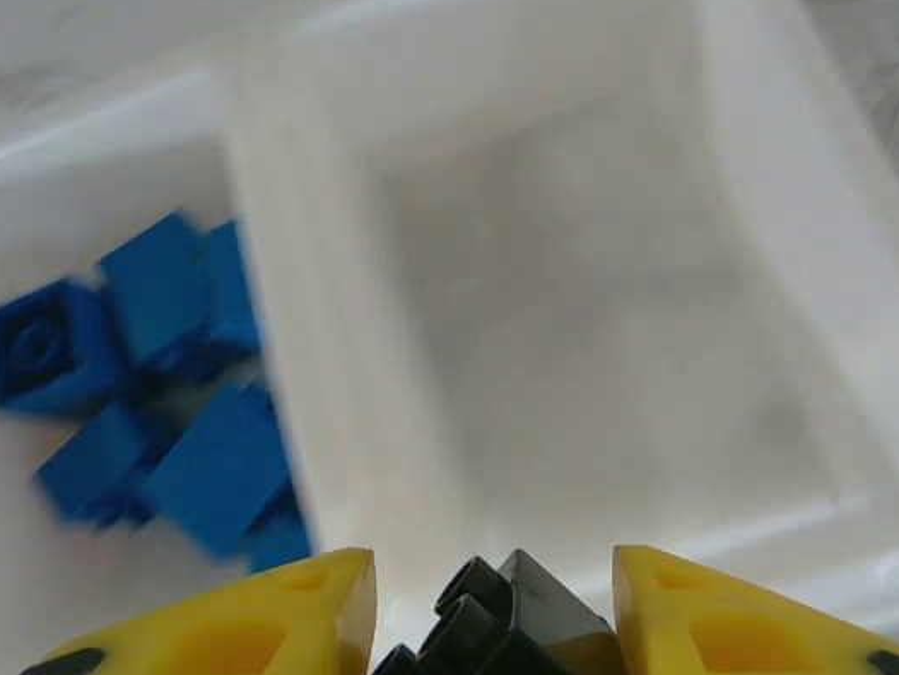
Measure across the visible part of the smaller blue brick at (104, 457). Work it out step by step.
True size ~ 3.5 cm
Edge pixels: (85, 520), (122, 403)
Apparent size = sqrt((122 - 85)**2 + (520 - 403)**2) = 123 px
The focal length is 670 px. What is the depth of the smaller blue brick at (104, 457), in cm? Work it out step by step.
Distance from the camera = focal length * true size / apparent size = 670 * 3.5 / 123 = 19.1 cm
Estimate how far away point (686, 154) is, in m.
0.22
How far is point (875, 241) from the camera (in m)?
0.13
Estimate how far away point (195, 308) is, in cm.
19.7
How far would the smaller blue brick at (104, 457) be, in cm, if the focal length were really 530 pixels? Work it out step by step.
Distance from the camera = focal length * true size / apparent size = 530 * 3.5 / 123 = 15.1 cm
